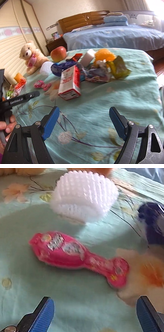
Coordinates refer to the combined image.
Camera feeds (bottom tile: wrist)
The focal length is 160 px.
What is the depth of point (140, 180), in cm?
33.0
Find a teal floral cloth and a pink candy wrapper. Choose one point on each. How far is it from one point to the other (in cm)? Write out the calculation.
Teal floral cloth: pixel (3, 253), depth ≈ 15.1 cm
Pink candy wrapper: pixel (76, 257), depth ≈ 15.2 cm
Gap across the image ≈ 7.9 cm
Depth gap = 15.2 - 15.1 = 0.1 cm
Distance = √(gap across the image² + depth gap²) = √(7.9² + 0.1²) = 7.9 cm
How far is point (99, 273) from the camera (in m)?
0.160
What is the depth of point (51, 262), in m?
0.146
